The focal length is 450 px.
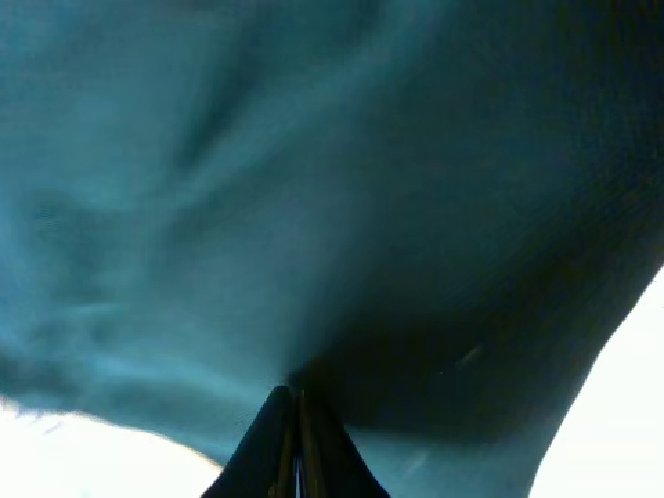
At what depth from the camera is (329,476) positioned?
0.06 metres

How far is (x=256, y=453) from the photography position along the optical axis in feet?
0.21

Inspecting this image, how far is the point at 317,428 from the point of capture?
71 mm

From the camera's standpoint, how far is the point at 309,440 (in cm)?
6.9

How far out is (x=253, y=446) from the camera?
66 mm
